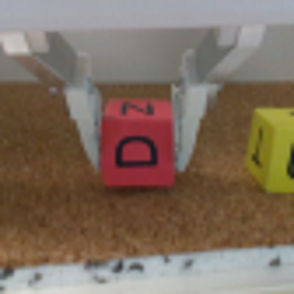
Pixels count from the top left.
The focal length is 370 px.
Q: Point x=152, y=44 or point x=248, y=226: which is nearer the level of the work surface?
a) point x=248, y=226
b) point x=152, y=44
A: a
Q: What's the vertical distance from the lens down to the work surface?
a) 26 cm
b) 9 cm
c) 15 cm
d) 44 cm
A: b
